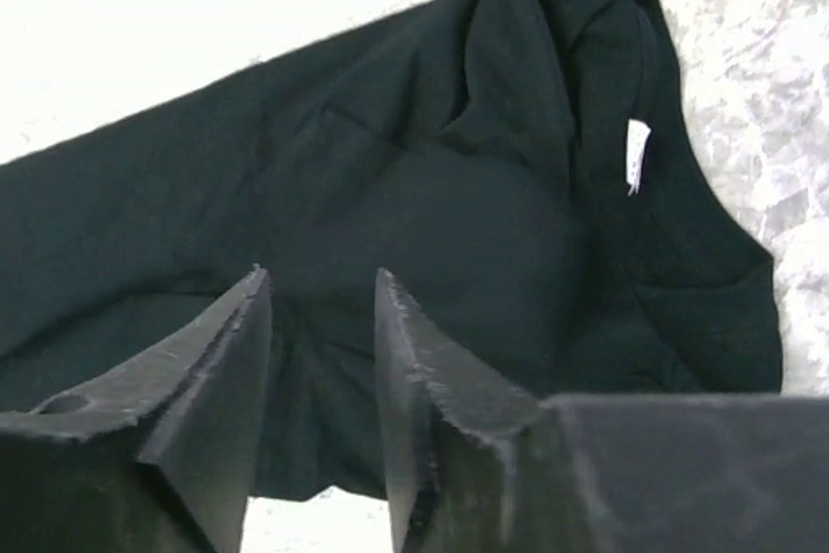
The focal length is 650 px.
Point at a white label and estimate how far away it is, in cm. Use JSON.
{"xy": [636, 130], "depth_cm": 30.6}
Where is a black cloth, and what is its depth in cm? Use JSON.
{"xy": [437, 144], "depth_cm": 34.7}
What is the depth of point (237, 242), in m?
0.381
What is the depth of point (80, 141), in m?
0.429
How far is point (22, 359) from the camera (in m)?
0.424
